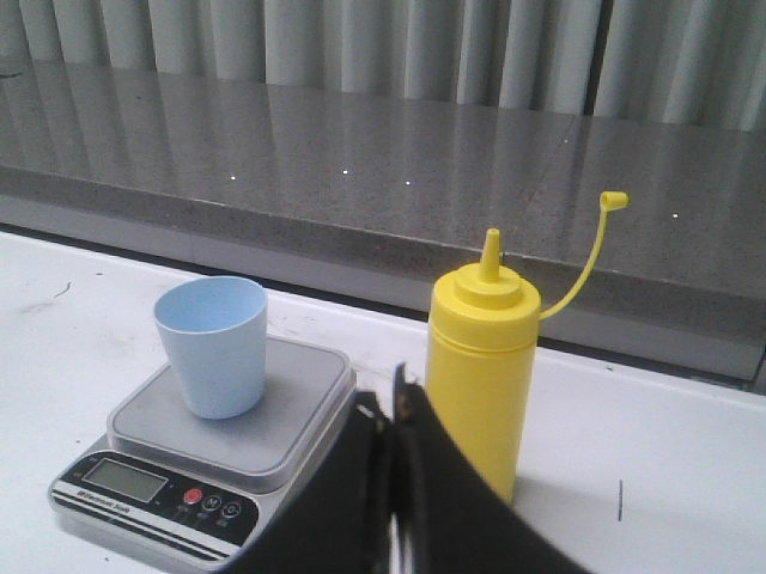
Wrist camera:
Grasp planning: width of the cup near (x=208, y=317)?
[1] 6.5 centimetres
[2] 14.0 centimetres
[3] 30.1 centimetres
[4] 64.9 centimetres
1

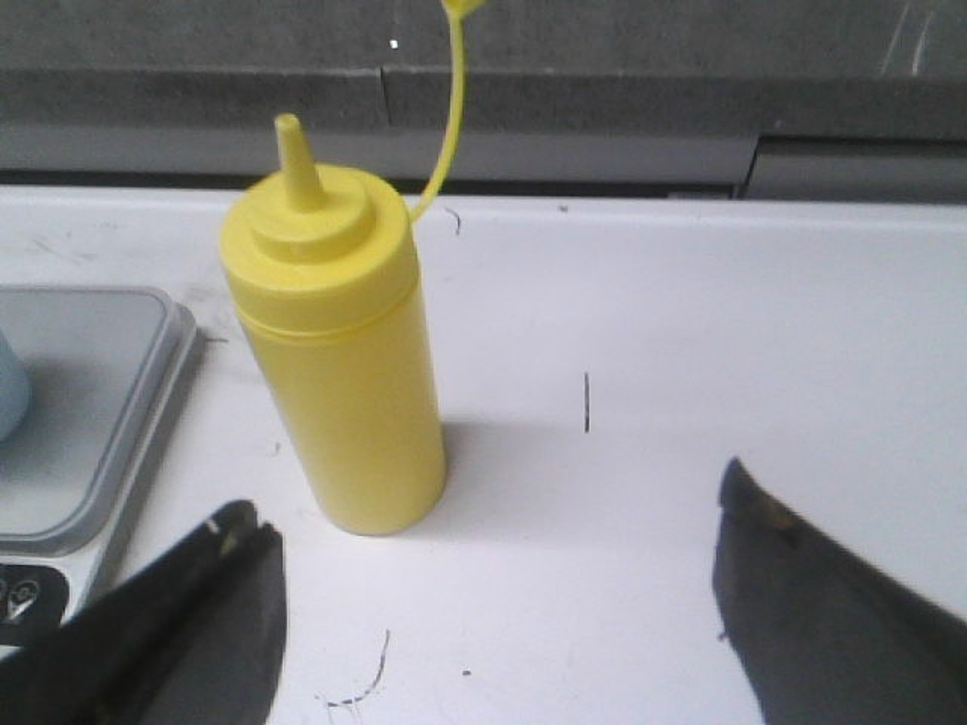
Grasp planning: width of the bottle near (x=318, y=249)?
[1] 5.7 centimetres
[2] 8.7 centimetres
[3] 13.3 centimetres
1

